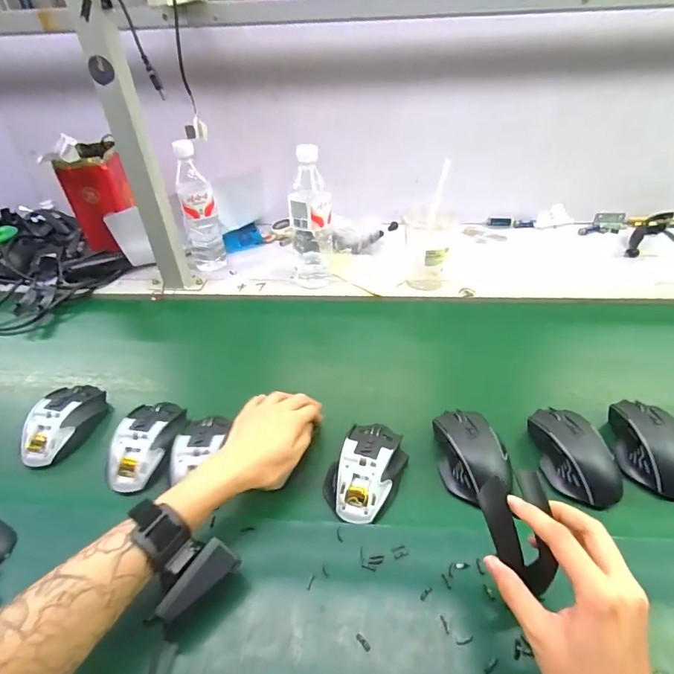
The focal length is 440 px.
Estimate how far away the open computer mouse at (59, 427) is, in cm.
53.9
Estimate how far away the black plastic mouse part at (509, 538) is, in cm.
33.5
